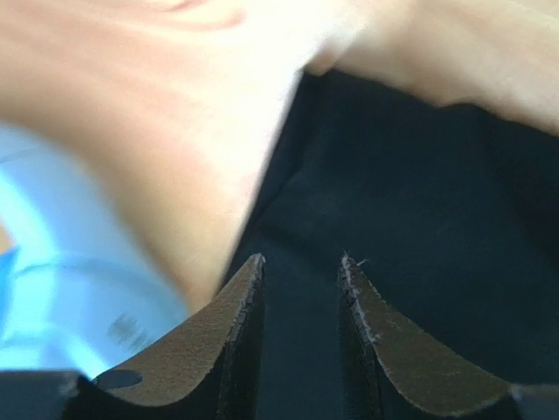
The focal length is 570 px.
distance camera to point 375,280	0.24 m
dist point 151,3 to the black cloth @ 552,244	0.18 m
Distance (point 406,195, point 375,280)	0.04 m
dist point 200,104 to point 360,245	0.09 m
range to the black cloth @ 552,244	0.22 m
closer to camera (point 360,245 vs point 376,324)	point 376,324
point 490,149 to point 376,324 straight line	0.13 m
